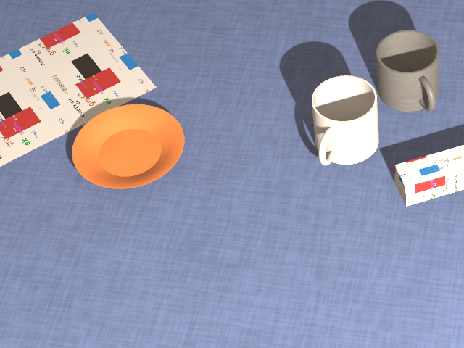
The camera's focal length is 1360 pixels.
The plate located at column 127, row 146 sits 2.0 metres from the camera.
The camera sees the mug located at column 406, row 59 at a depth of 2.0 metres.
The distance separating the plate located at column 127, row 146 and the mug located at column 406, row 59 is roughly 0.4 metres.
Pixel column 380, row 75 sits 1.9 metres from the camera.
The camera is separated from pixel column 287, row 92 by 2.0 metres.
From where the picture was taken, pixel column 243, row 64 is about 2.1 metres away.
The distance from the camera to pixel column 396, row 181 comes out to 1.9 metres.
